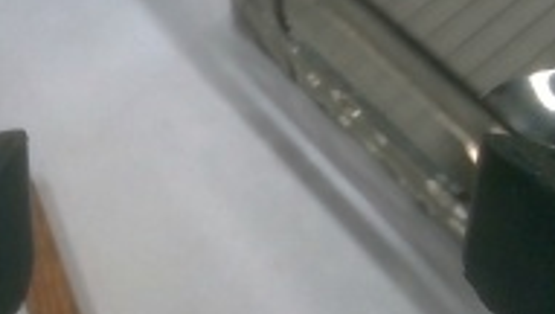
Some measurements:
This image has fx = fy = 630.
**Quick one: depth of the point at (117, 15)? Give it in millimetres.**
about 248 millimetres

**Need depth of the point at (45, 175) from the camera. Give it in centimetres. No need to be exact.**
about 22 centimetres

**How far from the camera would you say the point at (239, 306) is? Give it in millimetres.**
about 207 millimetres

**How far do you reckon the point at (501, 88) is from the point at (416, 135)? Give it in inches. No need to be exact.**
about 2 inches

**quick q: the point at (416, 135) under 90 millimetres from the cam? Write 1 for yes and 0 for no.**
0

